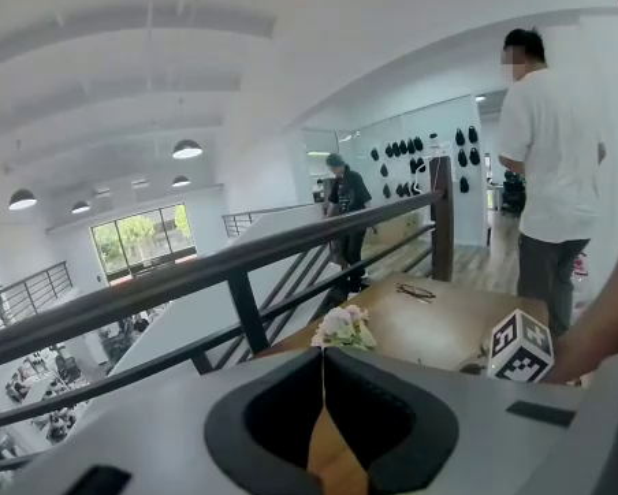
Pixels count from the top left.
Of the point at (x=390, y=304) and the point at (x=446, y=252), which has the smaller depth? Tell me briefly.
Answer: The point at (x=390, y=304) is the nearer one.
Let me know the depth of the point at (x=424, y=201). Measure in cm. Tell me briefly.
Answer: Somewhere near 122 centimetres.
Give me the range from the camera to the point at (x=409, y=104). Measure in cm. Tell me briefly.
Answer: It's about 286 centimetres away.
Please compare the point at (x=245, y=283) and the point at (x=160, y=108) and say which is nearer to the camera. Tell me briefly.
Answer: Looks like the point at (x=245, y=283).
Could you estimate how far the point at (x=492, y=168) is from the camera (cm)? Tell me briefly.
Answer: Somewhere near 396 centimetres.
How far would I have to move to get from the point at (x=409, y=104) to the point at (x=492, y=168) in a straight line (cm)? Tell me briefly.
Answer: Around 319 centimetres.
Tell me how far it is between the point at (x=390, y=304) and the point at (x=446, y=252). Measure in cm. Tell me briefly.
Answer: Just about 121 centimetres.
